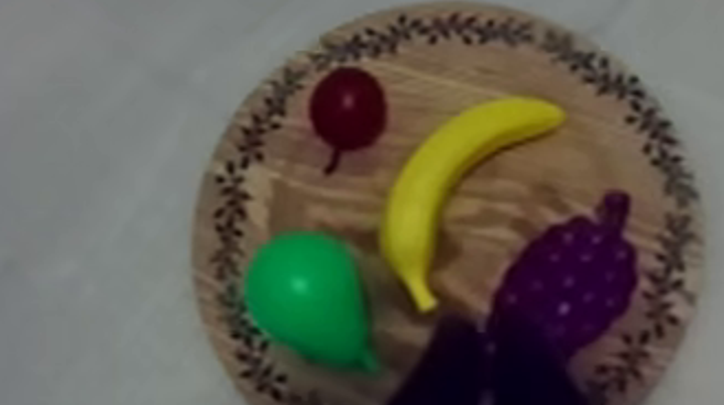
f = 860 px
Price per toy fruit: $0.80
Operator: Where along the depth axis is the spot at [174, 20], counting from the camera? A rough figure will do.
Robot: around 60 cm
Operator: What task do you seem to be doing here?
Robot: Picking up toy fruit
Operator: Camera-to-banana located at [458, 166] range? A rough figure will do.
Robot: around 50 cm
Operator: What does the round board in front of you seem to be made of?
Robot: It seems to be made of wood, as a grain pattern shows on its surface.
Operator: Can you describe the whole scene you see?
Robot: A round wooden board with a dark leafy border lies on a pale surface. On it are a yellow banana, a green pear, a small dark red fruit and a purple bunch of grapes, all looking like toys. Your dark gripper reaches in from the bottom edge, and the picture is rather blurry.
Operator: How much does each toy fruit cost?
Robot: $0.80
